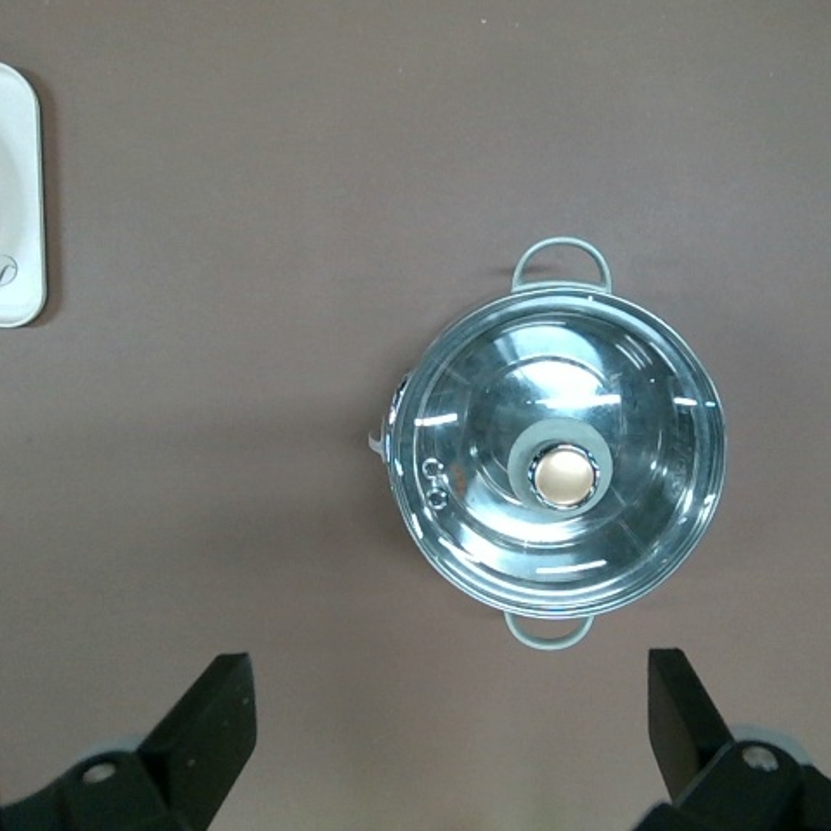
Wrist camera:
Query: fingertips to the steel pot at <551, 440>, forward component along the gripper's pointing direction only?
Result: 27.7 cm
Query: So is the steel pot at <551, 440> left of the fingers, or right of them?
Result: right
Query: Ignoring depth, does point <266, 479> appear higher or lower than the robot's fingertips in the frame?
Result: higher
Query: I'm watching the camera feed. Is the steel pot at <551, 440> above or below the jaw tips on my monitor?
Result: above
